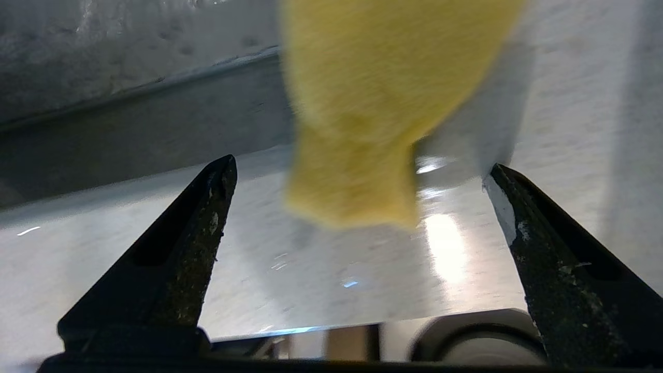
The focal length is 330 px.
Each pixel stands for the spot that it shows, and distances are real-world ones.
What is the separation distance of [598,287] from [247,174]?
0.123 meters

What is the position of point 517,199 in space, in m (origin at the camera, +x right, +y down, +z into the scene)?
(0.056, 0.004, 0.102)

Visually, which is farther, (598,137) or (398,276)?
(398,276)

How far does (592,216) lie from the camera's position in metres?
0.145

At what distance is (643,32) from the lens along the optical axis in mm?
105

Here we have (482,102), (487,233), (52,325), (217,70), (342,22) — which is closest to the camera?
(342,22)

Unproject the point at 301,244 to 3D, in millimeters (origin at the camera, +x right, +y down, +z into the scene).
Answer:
(-16, 28, 162)

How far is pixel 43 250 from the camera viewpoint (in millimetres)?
171

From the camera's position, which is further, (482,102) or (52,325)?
(52,325)

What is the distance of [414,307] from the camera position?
0.181 meters

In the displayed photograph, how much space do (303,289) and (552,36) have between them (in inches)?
6.03

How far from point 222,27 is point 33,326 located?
0.846 feet

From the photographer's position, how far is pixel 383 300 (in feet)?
0.587

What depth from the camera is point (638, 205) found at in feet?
0.405

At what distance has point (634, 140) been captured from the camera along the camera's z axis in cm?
11.8

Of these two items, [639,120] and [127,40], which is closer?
[639,120]

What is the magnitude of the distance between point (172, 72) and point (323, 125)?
26.5 centimetres

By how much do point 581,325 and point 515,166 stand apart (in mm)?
78

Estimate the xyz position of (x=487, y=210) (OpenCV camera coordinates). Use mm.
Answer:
(68, 11, 148)

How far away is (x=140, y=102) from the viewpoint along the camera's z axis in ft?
1.010

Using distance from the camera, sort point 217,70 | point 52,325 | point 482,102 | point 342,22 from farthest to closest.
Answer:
point 217,70
point 52,325
point 482,102
point 342,22

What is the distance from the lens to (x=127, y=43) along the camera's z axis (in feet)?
1.004
